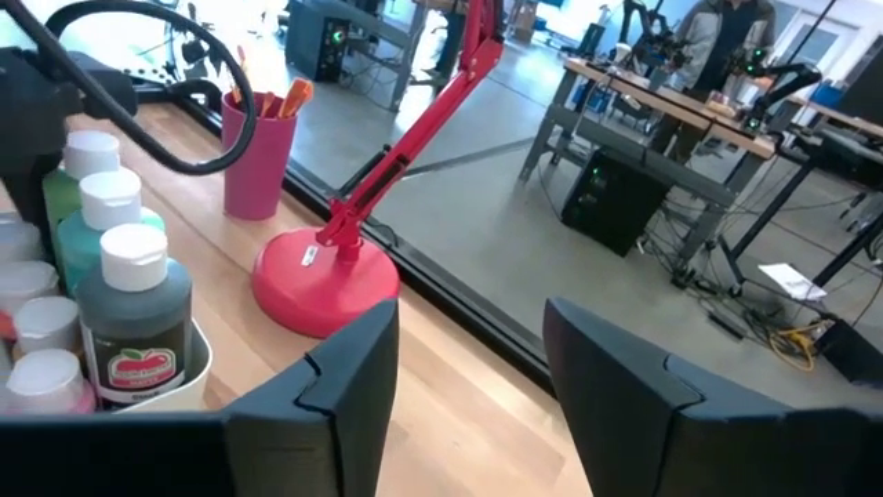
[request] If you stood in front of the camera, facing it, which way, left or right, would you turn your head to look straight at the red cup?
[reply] right
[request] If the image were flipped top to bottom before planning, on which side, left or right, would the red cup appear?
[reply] left
